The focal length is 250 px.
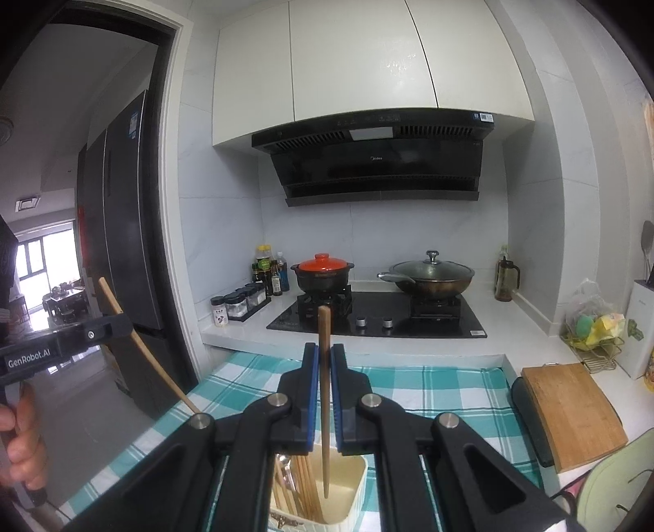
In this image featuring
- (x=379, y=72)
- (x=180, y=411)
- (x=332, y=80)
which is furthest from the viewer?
(x=332, y=80)

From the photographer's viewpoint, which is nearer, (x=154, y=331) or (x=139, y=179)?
(x=139, y=179)

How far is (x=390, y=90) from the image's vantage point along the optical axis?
0.629 m

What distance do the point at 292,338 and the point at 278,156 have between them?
29.28 inches

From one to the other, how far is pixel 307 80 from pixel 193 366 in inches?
45.65

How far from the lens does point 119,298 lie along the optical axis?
973mm

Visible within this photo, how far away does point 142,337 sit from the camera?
94.9 cm

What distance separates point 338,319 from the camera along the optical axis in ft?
2.958

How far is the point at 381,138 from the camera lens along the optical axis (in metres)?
0.839

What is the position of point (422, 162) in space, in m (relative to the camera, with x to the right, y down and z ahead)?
(0.395, -0.478, 0.861)

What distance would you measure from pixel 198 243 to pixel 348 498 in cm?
91.0

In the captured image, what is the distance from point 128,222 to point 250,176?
2.106ft

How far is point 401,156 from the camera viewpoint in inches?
34.22

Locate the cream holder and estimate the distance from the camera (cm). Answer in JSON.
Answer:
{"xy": [348, 494], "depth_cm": 31.2}

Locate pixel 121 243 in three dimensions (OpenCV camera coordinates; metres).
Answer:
(-0.901, -0.178, 0.850)

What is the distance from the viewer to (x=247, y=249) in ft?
3.839

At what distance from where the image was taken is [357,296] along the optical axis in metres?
1.125

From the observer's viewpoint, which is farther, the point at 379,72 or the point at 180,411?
the point at 379,72
